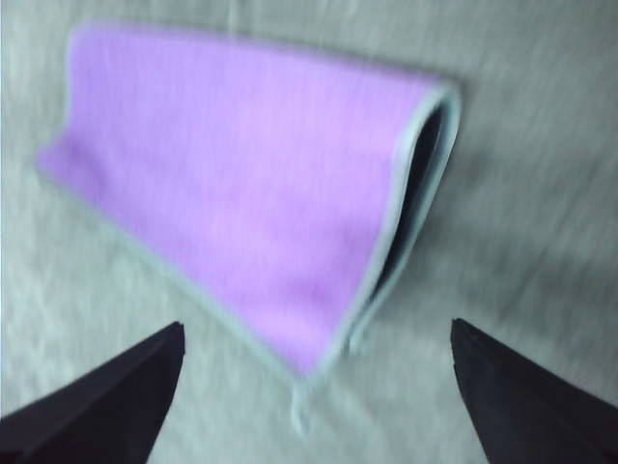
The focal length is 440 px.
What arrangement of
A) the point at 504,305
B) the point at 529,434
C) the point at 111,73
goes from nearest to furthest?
the point at 529,434 < the point at 504,305 < the point at 111,73

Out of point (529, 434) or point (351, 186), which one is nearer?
point (529, 434)

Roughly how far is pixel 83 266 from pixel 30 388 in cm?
10.8

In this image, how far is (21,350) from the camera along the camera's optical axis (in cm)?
32.9

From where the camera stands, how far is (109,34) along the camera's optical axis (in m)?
0.250

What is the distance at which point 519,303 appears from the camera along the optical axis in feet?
0.480

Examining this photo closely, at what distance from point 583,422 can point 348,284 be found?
97 millimetres

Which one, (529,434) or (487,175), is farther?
(487,175)

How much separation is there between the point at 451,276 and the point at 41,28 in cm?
37.3

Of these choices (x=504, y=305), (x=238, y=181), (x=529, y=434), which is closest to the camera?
(x=529, y=434)

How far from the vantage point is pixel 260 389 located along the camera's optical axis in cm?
20.4

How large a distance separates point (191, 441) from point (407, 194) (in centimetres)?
16.7

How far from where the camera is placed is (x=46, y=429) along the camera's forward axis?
0.235 feet

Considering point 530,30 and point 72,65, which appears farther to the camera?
point 72,65

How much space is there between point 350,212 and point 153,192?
0.127 m

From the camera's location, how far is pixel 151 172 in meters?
0.243

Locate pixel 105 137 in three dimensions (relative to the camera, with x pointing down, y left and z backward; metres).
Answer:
(-0.057, 0.129, -0.267)

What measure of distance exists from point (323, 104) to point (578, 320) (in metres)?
0.117

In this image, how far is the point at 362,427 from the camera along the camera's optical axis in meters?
0.174

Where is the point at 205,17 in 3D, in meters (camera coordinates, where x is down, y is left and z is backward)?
(-0.117, 0.062, -0.241)

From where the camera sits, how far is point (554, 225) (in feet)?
0.466

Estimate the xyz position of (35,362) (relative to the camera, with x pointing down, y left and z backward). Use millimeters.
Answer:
(95, 204, -317)

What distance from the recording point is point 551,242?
0.142m
